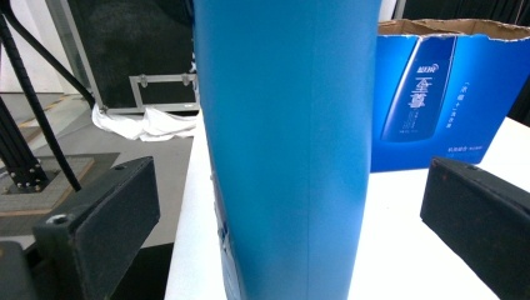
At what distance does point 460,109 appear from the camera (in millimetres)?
307

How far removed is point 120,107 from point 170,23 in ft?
2.290

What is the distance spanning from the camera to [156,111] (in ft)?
6.016

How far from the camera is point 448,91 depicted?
293mm

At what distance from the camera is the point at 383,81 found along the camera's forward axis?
281 mm

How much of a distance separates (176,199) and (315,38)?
132.0 centimetres

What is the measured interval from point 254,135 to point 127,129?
6.511 feet

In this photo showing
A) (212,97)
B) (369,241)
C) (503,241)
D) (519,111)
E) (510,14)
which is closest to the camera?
(503,241)

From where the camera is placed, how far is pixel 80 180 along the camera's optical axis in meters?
1.433

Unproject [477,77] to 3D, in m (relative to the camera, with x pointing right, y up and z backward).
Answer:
(0.227, 0.077, -0.286)

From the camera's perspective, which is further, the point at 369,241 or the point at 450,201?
the point at 369,241

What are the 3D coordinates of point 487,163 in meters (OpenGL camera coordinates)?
(0.296, -0.018, -0.359)

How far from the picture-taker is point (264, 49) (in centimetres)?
7.3

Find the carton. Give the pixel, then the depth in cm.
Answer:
(445, 94), 29.4 cm

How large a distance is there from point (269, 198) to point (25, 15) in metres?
3.005

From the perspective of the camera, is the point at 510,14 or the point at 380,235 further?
the point at 510,14

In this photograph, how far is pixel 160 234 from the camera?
1114mm

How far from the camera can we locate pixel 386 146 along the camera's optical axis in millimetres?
325
